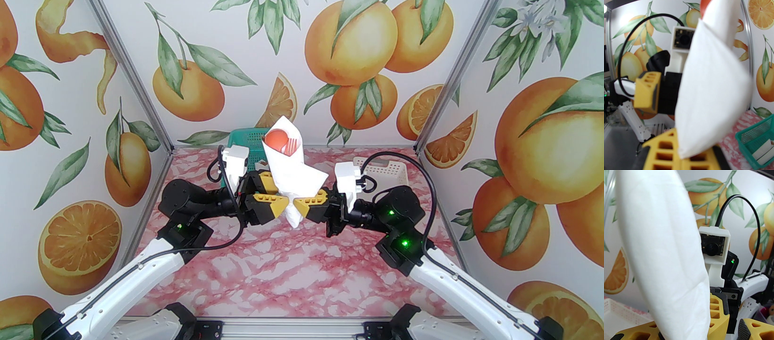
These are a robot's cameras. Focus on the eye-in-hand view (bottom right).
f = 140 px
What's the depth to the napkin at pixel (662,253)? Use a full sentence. By my estimate, the napkin at pixel (662,253) is 5.2 cm from the camera.
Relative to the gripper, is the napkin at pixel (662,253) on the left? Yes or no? Yes.
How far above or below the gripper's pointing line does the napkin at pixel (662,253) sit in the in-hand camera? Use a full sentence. In the eye-in-hand camera, the up/down gap between the gripper's aim and the napkin at pixel (662,253) is 6.0 cm up.
